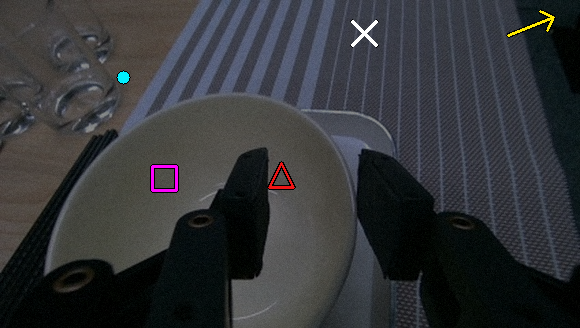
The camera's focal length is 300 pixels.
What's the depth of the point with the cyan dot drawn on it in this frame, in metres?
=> 0.278 m
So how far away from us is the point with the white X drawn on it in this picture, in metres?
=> 0.259 m
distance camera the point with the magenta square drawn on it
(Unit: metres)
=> 0.156 m
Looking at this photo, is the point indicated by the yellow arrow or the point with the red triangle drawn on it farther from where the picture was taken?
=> the point indicated by the yellow arrow
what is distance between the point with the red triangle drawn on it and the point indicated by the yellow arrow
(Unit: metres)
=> 1.472 m
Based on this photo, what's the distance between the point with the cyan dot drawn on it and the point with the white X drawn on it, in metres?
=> 0.225 m
